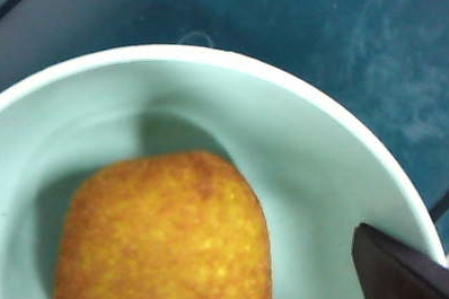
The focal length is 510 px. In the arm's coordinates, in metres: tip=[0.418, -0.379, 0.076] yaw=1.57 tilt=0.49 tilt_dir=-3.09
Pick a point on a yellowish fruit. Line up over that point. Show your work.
Yellowish fruit: pixel (164, 270)
Spot straight below the gripper: (170, 241)
Offset right in the image ≈ -0.001 m
Offset up in the image ≈ -0.006 m
Image right, in the arm's axes = (cos(yaw), sin(yaw)) = (cos(1.57), sin(1.57)) = (0.001, 1.000)
Image up, in the arm's axes = (-sin(yaw), cos(yaw)) = (-1.000, 0.001)
Move = offset right × image right + offset up × image up = -0.001 × (0.001, 1.000) + (-0.006) × (-1.000, 0.001) = (0.006, -0.001) m
Target = tip + move = (0.418, -0.379) + (0.006, -0.001) = (0.424, -0.380) m
Length of the move = √(0.006² + (-0.001)²) = 0.006 m
Lined up before moving (within 0.02 m)? 0.006 < 0.02, so yes
